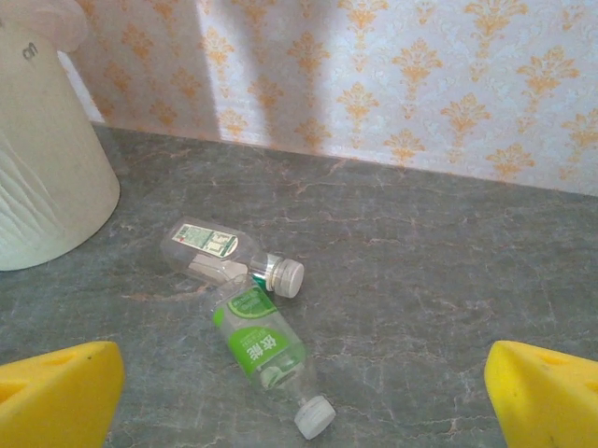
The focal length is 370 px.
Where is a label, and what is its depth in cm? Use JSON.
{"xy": [217, 243], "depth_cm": 40.5}
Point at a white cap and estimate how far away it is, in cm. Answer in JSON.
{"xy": [316, 414], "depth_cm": 29.5}
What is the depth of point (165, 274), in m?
0.455
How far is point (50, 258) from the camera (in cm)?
48.2
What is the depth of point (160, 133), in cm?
67.8
